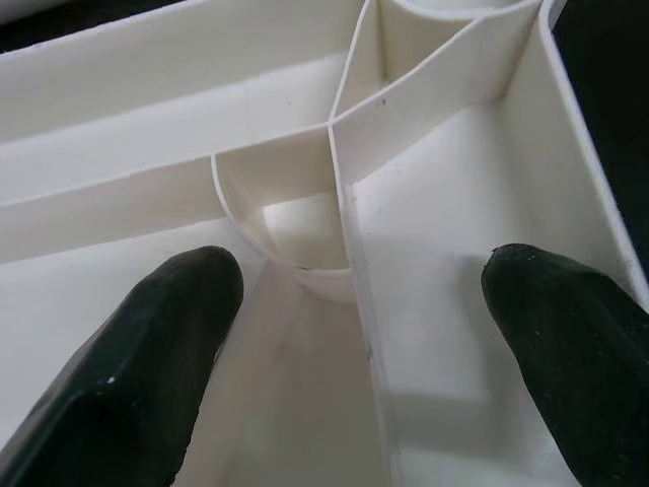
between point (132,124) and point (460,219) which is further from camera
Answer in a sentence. Of point (132,124) and point (460,219), the one farther from the camera is point (132,124).
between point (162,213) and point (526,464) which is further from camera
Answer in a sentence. Of point (162,213) and point (526,464), the one farther from the camera is point (162,213).
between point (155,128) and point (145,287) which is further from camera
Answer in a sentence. Of point (155,128) and point (145,287), the one farther from the camera is point (155,128).
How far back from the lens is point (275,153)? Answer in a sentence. The depth of point (275,153) is 111 mm.
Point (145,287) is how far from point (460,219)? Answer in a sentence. Point (460,219) and point (145,287) sit about 82 mm from each other.
